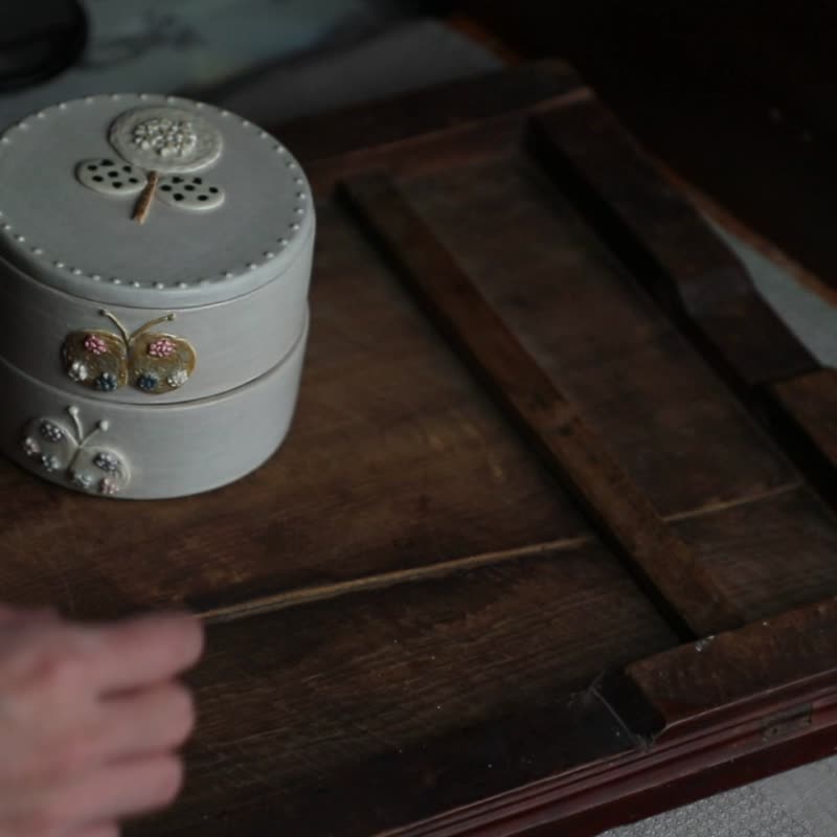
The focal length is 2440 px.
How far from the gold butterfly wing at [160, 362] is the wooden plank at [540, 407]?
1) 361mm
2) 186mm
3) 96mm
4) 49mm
2) 186mm
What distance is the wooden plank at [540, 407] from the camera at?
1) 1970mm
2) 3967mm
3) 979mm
3) 979mm
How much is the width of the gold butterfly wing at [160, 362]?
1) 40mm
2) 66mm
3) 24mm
3) 24mm
